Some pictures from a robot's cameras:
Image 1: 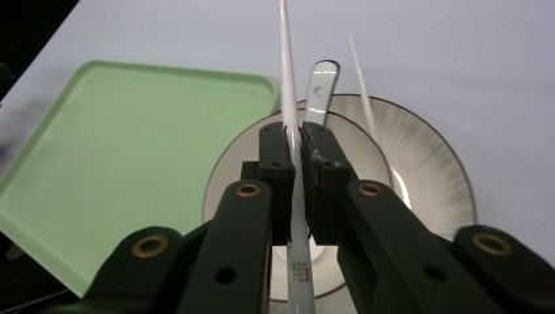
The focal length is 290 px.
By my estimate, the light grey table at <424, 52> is 25.2 centimeters from the camera.
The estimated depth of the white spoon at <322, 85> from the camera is 17.3 centimeters.
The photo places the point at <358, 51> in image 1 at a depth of 28.0 centimeters.
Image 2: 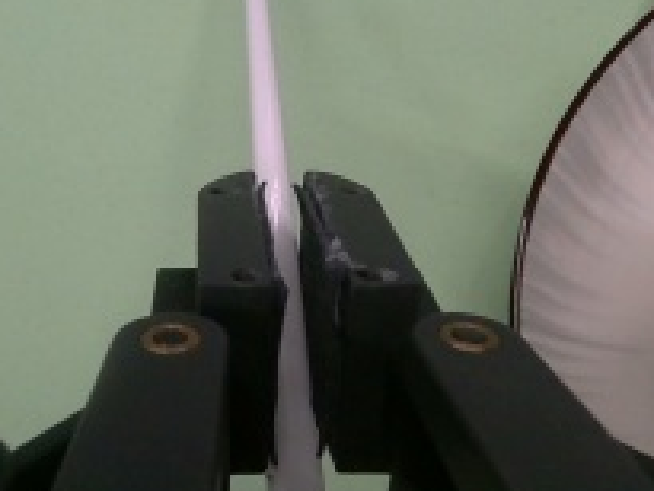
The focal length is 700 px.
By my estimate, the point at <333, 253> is 8.8 centimeters from the camera.
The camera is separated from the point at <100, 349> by 17.8 centimeters.
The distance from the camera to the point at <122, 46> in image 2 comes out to 20.9 centimeters.
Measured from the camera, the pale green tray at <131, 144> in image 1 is 34.5 centimeters away.
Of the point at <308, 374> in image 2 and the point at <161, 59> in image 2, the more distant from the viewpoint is the point at <161, 59> in image 2.
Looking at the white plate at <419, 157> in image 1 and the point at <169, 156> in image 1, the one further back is the point at <169, 156> in image 1.
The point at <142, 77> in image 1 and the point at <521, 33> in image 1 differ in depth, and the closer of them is the point at <521, 33> in image 1.
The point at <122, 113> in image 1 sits 37.9 centimeters from the camera.
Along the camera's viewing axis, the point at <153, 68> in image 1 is 38.4 centimeters out.
